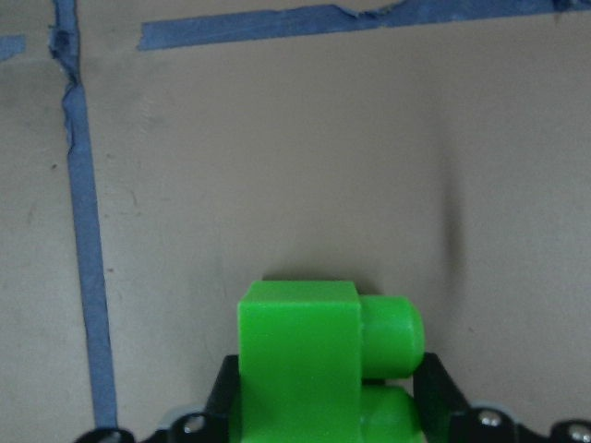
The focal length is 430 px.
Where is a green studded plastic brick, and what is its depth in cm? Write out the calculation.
Position in the image: (315, 337)
Edge pixels: (239, 362), (419, 362)
Size in the image = 419 − 239 = 180 px
Physical size ≈ 5.8 cm
Depth = focal length × physical size / size in the image = 430 × 5.8 / 180 = 13.9 cm
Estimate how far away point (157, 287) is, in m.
0.170
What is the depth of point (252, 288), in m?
0.152
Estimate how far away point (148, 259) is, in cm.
16.9
